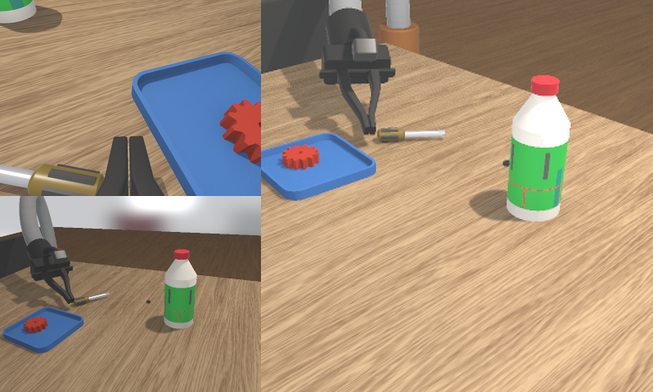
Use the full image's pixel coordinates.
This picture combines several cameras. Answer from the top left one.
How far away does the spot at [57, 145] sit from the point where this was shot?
It's roughly 0.122 meters from the lens.

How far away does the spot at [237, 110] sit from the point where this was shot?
It's roughly 0.132 meters from the lens.

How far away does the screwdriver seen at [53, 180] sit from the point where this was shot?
It's roughly 0.090 meters from the lens.

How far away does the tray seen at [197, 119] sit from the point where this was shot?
It's roughly 0.142 meters from the lens.

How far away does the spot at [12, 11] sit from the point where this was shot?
It's roughly 0.215 meters from the lens.

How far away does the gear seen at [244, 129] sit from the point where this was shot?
It's roughly 0.121 meters from the lens.

